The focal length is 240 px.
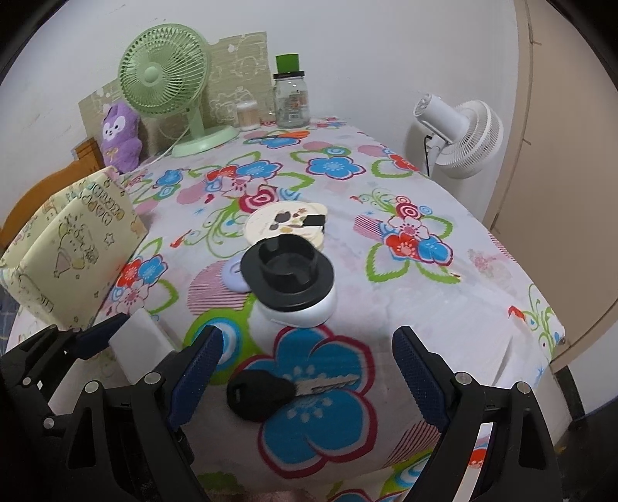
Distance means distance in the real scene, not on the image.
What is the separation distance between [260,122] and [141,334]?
58.4 cm

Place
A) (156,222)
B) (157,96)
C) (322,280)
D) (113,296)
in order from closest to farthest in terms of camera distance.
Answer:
(322,280)
(113,296)
(156,222)
(157,96)

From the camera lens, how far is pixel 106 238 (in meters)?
0.172

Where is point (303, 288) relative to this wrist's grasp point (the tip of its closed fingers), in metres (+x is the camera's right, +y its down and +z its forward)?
(-0.003, -0.022, 0.009)

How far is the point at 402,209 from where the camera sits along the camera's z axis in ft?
0.754

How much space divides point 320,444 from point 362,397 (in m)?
0.035

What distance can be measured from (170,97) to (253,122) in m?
0.235

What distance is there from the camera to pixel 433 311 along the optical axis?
5.74 inches

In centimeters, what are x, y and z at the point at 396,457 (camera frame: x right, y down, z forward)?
(4.7, 10.1, 8.8)

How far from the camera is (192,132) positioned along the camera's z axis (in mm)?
457

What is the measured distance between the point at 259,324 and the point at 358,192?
18.4cm

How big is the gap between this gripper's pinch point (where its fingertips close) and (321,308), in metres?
0.016

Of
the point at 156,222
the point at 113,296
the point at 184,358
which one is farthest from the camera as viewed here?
the point at 156,222

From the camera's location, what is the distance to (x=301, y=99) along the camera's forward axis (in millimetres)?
442

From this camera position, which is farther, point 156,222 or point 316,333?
point 156,222

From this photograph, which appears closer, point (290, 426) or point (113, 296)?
point (290, 426)

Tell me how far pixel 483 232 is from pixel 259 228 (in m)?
0.230

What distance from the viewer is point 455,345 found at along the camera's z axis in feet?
0.414

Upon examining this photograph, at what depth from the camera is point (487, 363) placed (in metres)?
0.112

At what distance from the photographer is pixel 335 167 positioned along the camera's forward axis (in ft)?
1.016

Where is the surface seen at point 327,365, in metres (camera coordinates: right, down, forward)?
(0.012, 0.059, 0.129)

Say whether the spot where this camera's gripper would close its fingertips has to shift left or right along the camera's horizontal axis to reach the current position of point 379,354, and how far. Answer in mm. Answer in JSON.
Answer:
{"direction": "right", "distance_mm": 43}

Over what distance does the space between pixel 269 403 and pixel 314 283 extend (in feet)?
0.244

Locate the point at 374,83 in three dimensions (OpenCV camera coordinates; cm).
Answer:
(20.6, -55.0, 54.6)

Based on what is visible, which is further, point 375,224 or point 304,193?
point 304,193

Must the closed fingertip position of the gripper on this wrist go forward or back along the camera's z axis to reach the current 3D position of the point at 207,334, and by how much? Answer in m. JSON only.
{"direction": "back", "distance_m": 0.030}

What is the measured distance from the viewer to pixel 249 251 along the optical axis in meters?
0.171
